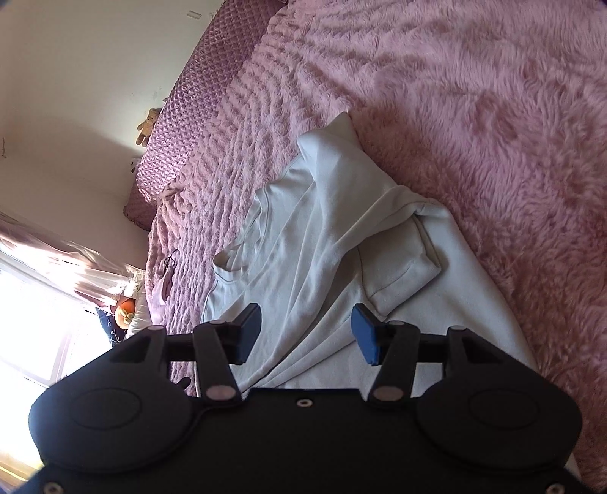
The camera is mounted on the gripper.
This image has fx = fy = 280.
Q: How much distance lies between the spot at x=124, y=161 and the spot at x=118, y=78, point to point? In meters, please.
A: 0.70 m
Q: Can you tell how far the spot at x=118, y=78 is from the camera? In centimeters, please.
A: 150 cm
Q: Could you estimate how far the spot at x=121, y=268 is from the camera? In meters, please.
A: 1.57 m
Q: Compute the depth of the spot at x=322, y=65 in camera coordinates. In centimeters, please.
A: 51 cm
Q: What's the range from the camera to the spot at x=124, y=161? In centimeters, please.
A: 189 cm
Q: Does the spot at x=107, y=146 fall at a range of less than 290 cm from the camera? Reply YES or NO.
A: YES
